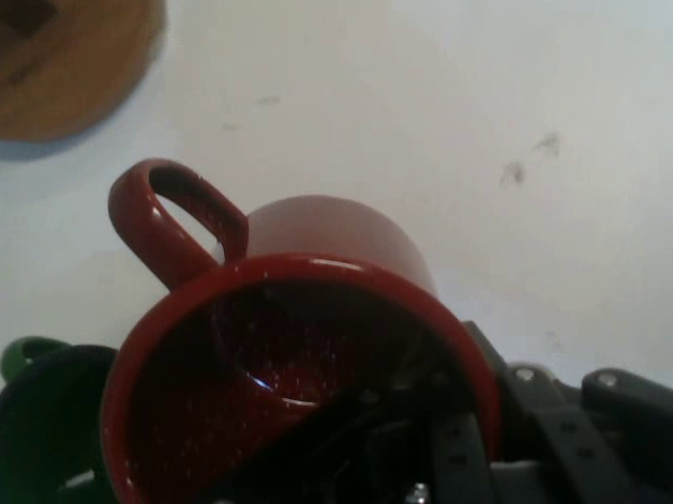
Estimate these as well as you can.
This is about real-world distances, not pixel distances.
* **line length pixel 116,276 to pixel 418,35:** 20 centimetres
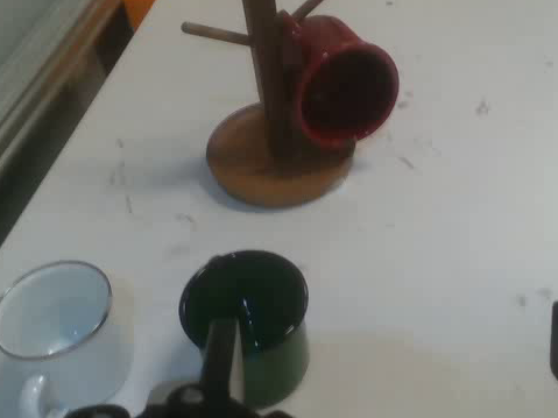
* **line length pixel 343,117 to pixel 400,338:** 24 centimetres
